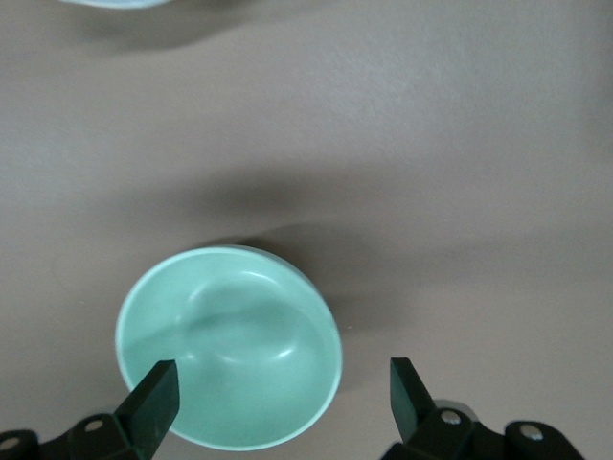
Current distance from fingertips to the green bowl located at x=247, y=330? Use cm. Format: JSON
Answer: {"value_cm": 11}
